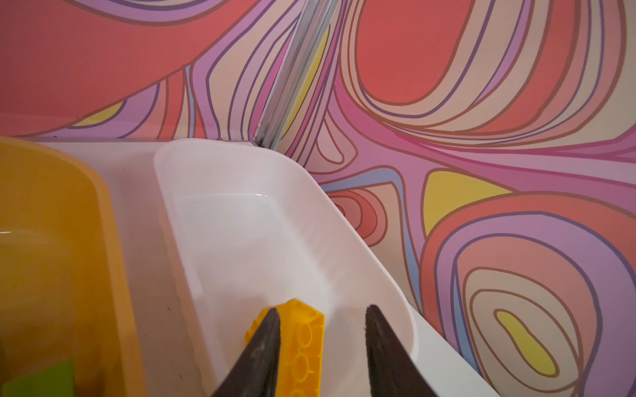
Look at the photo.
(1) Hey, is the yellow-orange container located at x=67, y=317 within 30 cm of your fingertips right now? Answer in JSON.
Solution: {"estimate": true}
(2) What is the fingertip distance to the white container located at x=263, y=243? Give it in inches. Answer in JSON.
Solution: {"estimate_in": 6.7}
